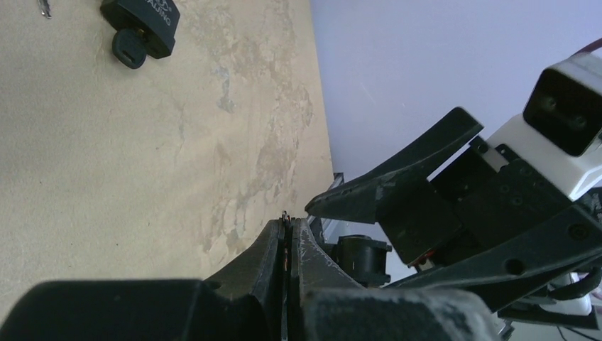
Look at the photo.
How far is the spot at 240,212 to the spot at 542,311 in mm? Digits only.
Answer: 449
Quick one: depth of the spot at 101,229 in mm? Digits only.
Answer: 232
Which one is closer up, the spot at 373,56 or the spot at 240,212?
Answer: spot at 240,212
